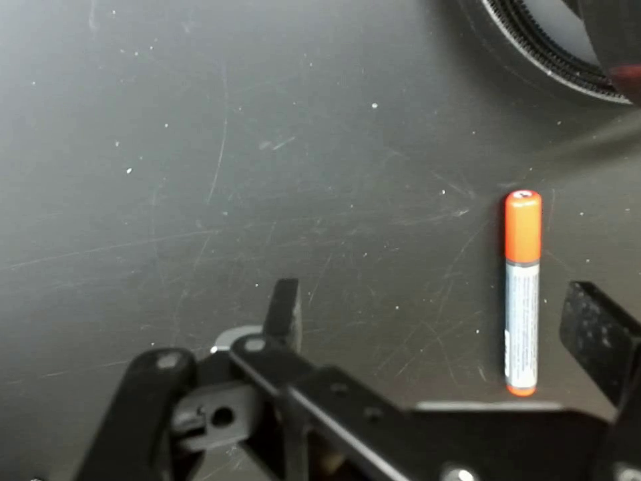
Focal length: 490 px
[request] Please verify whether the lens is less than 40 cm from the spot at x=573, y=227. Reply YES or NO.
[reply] YES
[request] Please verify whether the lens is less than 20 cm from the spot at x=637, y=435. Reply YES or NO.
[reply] YES
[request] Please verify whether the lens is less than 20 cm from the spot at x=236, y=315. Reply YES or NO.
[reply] NO
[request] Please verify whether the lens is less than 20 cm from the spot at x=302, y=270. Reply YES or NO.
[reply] NO
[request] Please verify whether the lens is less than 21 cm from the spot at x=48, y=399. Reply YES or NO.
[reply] NO
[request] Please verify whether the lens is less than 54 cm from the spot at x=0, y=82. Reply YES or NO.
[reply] YES
